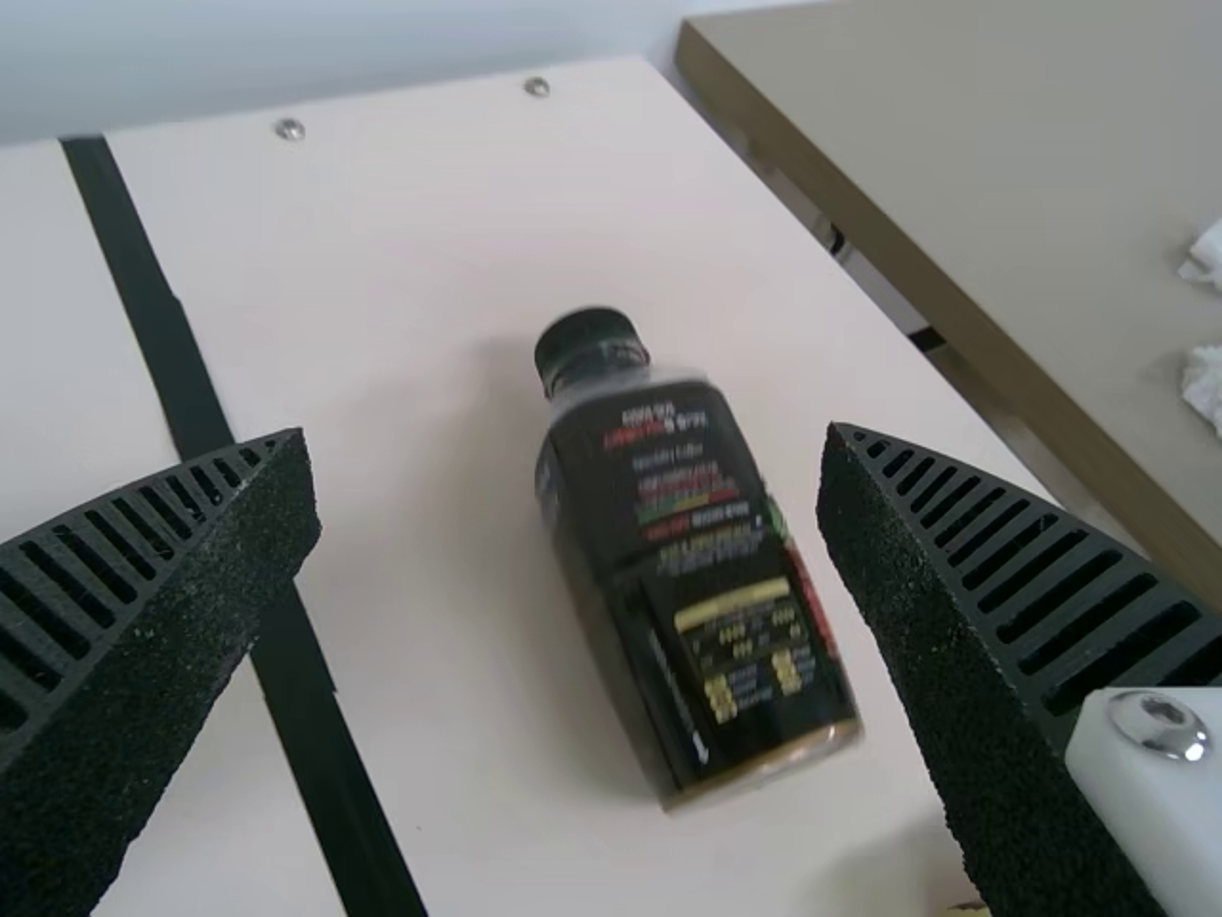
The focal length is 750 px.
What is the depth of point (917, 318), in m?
0.41
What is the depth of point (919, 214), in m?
0.41
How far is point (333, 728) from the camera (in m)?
0.23
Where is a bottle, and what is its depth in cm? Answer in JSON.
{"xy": [697, 606], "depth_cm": 20.1}
